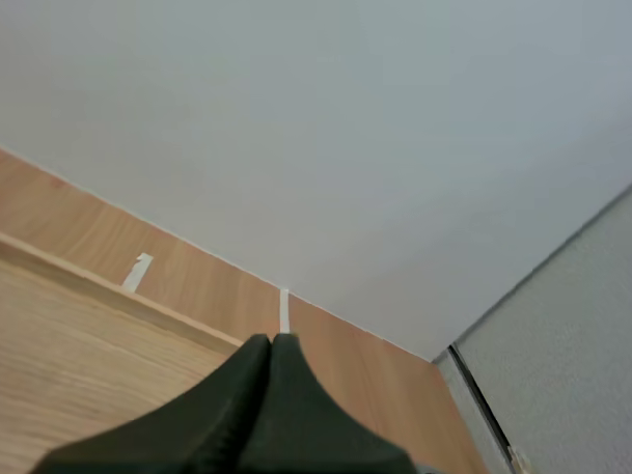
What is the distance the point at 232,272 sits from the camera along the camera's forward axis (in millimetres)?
475

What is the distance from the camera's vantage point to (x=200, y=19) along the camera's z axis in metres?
0.359

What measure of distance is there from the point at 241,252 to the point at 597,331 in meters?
0.407

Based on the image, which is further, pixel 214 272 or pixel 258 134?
pixel 214 272

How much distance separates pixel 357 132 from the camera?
0.416 meters

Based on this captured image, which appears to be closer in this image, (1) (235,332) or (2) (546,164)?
(1) (235,332)

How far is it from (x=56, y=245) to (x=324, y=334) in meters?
0.295

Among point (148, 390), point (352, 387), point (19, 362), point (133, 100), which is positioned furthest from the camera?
point (352, 387)

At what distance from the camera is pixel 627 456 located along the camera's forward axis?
364 millimetres

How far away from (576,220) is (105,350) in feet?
1.693

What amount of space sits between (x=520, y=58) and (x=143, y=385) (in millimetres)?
433

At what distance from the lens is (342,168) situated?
1.429 feet

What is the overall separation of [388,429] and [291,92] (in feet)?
1.172

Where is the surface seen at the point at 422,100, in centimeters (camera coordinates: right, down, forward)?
(10.7, -13.7, 40.2)

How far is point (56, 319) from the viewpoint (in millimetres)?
276

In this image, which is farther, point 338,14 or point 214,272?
point 214,272

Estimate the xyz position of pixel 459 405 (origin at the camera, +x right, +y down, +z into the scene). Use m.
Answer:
(0.195, 0.229, 0.540)

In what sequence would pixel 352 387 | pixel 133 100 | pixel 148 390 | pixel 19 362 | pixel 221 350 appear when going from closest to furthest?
pixel 19 362 < pixel 148 390 < pixel 221 350 < pixel 133 100 < pixel 352 387

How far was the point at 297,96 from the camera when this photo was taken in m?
0.396

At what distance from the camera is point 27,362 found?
24.2cm

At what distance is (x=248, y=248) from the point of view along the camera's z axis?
1.576 feet

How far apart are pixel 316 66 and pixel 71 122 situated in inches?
9.77

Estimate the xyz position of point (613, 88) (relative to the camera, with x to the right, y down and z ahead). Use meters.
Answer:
(0.301, -0.150, 0.402)
